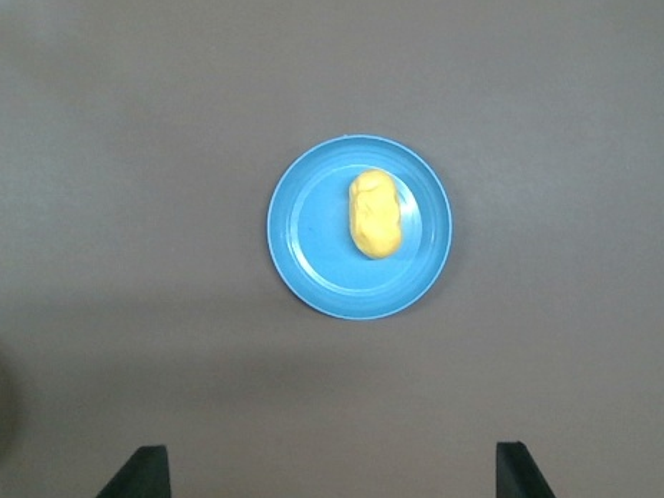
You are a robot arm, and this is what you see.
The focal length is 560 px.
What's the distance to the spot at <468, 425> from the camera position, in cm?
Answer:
61.3 centimetres
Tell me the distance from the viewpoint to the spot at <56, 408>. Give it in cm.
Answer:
65.0 centimetres
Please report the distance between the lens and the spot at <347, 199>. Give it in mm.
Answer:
609 millimetres
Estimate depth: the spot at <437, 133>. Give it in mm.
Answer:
606 millimetres
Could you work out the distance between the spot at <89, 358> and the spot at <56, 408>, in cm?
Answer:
7.0 centimetres
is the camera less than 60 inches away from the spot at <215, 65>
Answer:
yes
